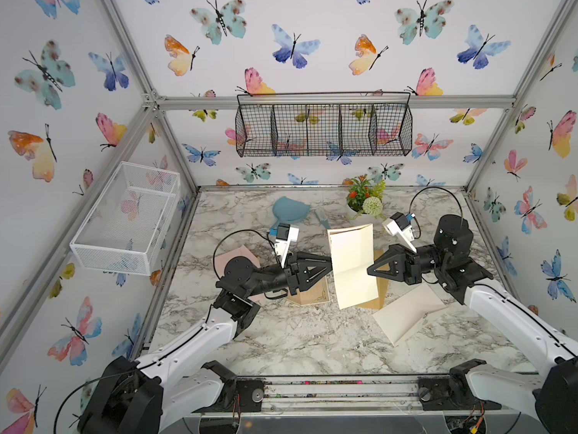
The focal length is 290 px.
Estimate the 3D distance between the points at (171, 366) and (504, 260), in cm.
109.5
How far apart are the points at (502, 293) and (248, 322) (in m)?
0.500
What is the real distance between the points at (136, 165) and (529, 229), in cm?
117.1
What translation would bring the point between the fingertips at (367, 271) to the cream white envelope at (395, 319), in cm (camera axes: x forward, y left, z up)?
24.1, -12.7, -19.2
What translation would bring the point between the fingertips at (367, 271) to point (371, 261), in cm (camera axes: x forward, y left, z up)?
-1.0, -0.8, 2.4
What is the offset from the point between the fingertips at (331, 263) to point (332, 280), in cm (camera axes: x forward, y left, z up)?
-2.7, 0.0, -3.1
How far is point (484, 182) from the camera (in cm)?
120.8
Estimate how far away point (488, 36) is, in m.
0.831
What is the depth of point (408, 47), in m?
0.851
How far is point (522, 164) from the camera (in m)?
0.957
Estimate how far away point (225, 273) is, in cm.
56.8
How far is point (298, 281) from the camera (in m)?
0.610
